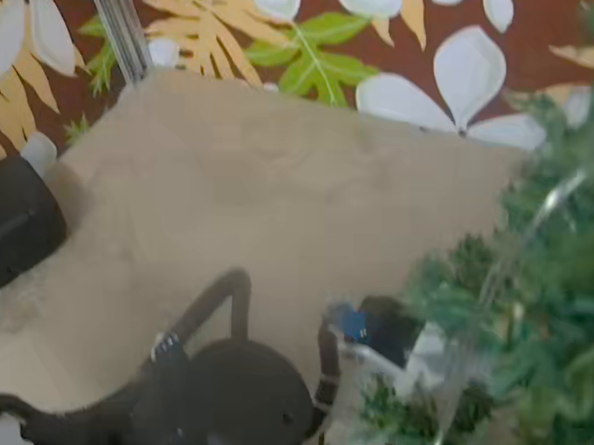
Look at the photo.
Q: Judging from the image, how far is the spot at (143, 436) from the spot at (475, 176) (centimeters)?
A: around 44 cm
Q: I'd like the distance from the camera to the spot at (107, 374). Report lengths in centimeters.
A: around 52 cm
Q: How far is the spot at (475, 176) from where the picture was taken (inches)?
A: around 24 in
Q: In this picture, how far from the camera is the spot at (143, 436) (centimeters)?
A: around 27 cm
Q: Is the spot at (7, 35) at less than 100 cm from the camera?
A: yes
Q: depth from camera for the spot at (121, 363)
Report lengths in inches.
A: around 21 in
